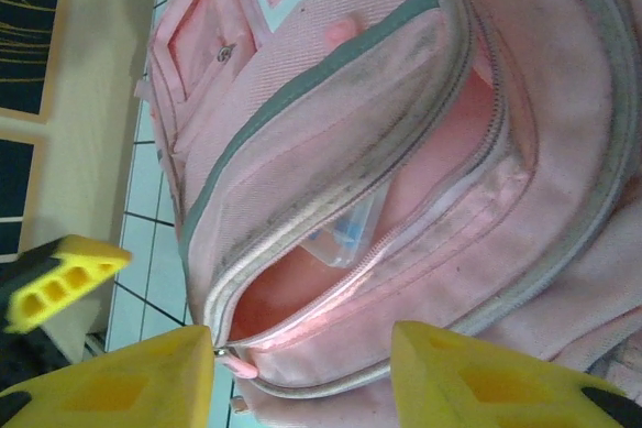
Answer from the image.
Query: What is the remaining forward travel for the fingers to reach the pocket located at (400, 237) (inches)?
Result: 3.3 inches
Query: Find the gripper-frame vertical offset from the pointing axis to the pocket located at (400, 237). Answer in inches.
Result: down by 1.0 inches
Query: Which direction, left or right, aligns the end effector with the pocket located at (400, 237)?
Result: right
